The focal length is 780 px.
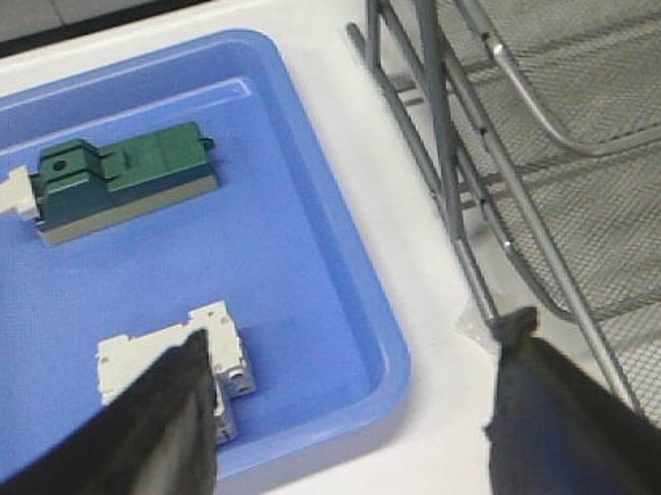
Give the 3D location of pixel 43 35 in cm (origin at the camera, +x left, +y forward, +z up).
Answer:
(23.3, 63.7, 17.2)

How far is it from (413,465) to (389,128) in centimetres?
23.8

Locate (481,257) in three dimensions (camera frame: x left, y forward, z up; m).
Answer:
(-0.093, 0.480, -0.006)

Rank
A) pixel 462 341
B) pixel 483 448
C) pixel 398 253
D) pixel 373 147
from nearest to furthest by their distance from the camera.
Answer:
pixel 483 448 < pixel 462 341 < pixel 398 253 < pixel 373 147

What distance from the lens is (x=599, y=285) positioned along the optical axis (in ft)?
1.495

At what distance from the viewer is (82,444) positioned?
8.4cm

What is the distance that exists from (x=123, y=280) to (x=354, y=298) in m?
0.153

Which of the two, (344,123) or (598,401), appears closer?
(598,401)

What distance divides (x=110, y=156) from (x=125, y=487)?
18.10 inches

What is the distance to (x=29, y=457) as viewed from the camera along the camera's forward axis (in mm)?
440

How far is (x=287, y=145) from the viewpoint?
52.6cm

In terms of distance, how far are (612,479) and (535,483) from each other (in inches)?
0.84

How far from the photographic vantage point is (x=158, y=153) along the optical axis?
1.683ft

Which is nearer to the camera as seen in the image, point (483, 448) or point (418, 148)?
point (483, 448)

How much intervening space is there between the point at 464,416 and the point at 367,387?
0.055 meters

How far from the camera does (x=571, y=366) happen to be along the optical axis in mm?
99

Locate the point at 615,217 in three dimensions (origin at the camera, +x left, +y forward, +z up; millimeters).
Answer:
(-174, 474, 19)

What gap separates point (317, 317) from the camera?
466 mm

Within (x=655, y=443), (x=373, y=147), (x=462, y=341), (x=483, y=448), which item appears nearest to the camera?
(x=655, y=443)

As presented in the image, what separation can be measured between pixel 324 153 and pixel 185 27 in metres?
0.209

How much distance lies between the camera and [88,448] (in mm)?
83

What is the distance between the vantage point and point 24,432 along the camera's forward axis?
44.9 centimetres
